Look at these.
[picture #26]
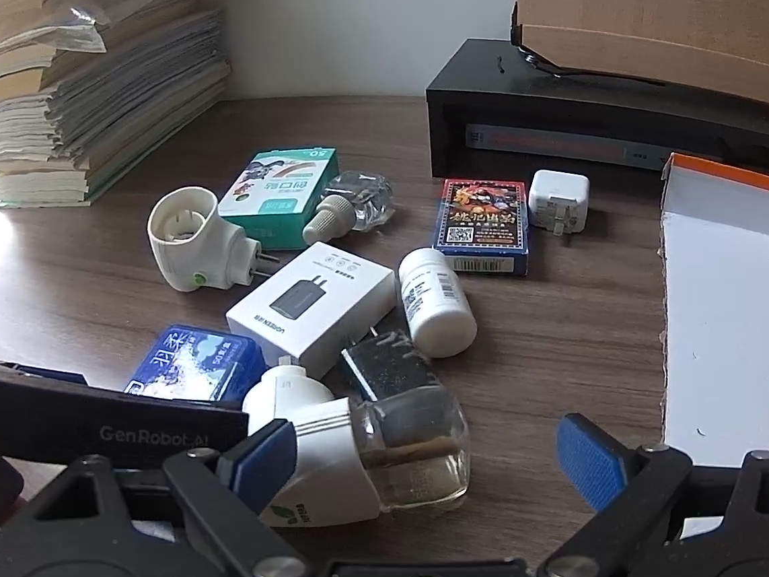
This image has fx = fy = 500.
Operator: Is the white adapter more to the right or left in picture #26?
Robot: Right.
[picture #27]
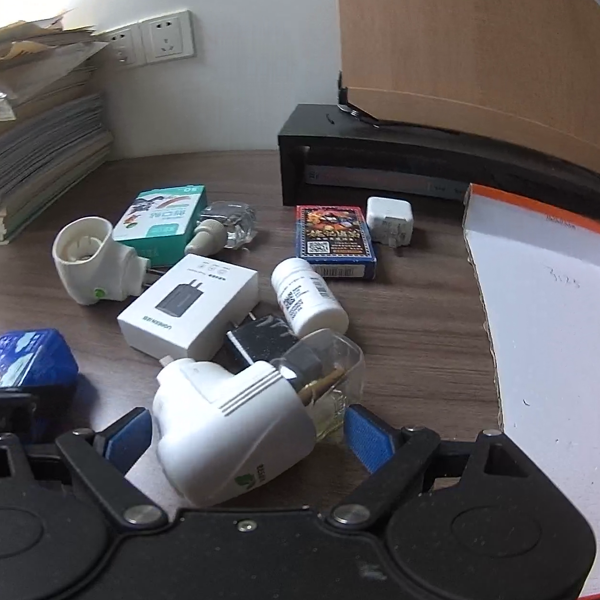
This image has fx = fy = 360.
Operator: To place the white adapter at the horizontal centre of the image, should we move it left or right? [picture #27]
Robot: Right.
